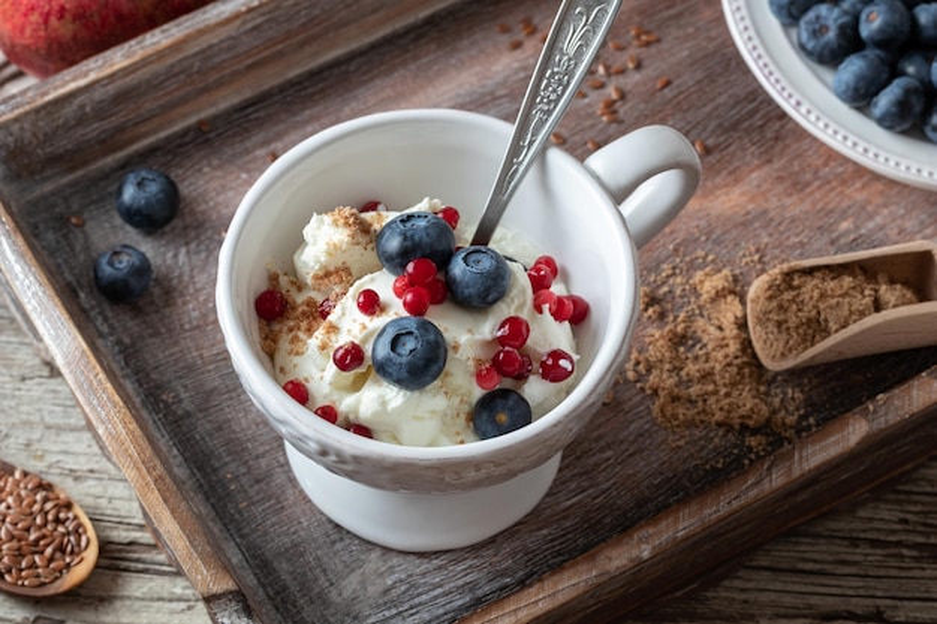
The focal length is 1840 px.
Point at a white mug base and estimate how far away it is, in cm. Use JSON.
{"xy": [422, 508], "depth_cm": 47.0}
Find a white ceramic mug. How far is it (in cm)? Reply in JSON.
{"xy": [463, 181], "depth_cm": 47.7}
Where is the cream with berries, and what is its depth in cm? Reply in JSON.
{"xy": [419, 328], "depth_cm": 42.0}
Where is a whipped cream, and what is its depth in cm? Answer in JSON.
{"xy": [463, 331], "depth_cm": 43.4}
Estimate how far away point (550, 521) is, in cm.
48.1
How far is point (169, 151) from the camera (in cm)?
54.0
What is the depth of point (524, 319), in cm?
43.7
